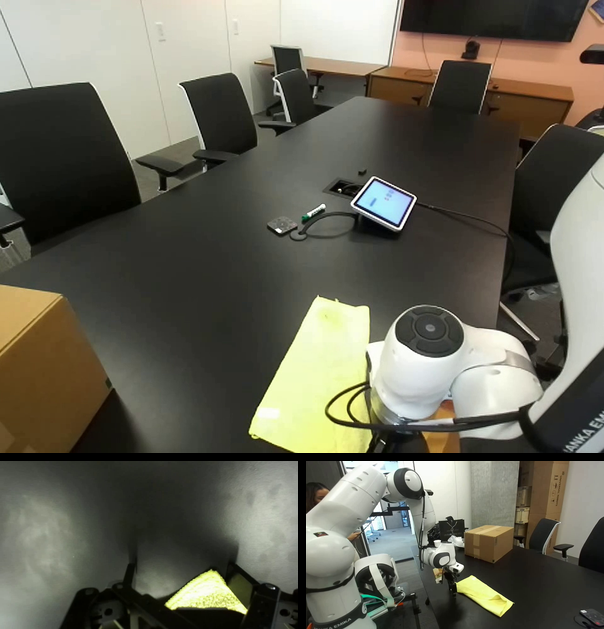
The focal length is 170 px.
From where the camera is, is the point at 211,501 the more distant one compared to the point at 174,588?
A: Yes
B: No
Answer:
B
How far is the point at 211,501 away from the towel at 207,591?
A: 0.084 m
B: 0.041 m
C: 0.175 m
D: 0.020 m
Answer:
A
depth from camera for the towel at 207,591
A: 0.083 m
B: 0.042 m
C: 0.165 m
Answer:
C
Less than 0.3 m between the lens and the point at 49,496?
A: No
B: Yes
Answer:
B
